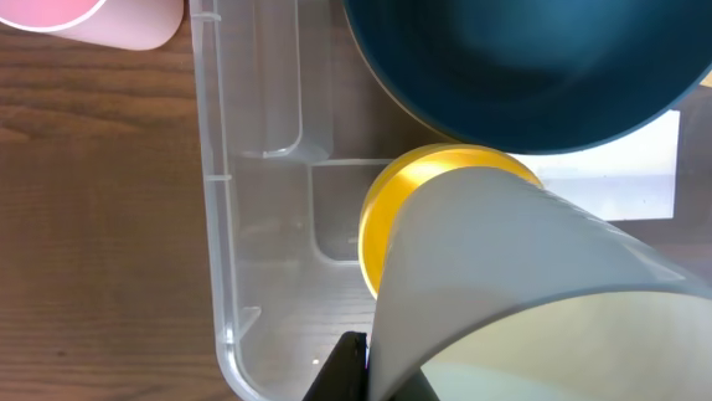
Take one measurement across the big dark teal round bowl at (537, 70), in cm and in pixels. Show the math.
Actual size: about 13.3 cm
Opposite edges: (373, 69), (708, 69)
Size in the image = 708 - 373 = 335 px
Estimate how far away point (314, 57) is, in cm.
25.4
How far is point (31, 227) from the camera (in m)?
0.27
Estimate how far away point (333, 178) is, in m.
0.27
